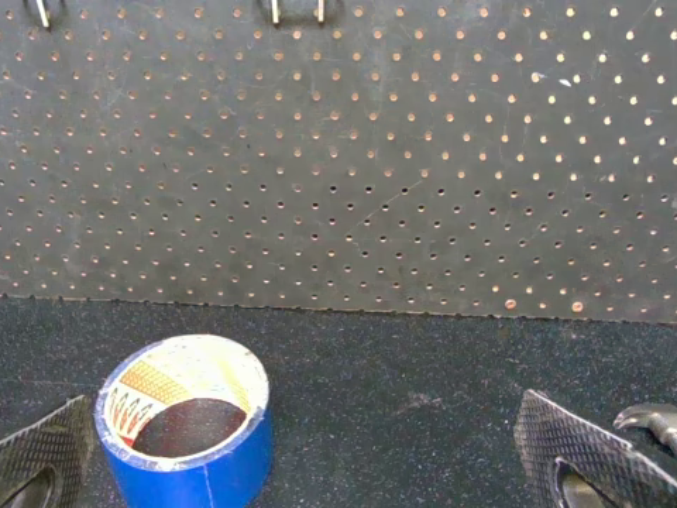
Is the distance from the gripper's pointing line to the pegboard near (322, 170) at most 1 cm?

No

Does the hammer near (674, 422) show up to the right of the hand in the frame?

Yes

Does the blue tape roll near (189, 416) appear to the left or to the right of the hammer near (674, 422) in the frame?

left

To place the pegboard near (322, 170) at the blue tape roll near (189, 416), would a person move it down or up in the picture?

down

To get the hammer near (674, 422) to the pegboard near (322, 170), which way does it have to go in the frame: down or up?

up

